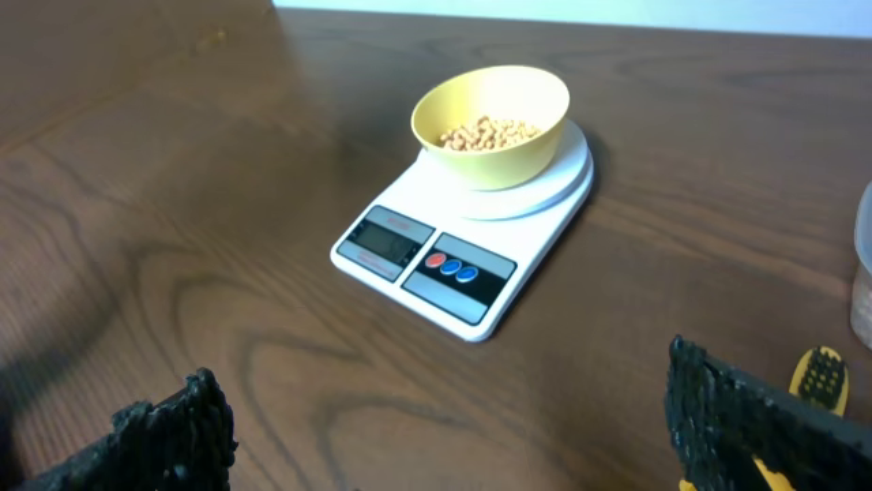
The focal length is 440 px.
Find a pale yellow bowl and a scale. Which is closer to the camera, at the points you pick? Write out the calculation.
Pale yellow bowl: at (504, 93), depth: about 37.7 cm
Scale: at (446, 244), depth: about 33.4 cm
Comparison: 33.4 < 37.7
Closer: scale
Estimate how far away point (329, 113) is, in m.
0.565
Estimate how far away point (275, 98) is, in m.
0.633
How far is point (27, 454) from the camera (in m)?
0.310
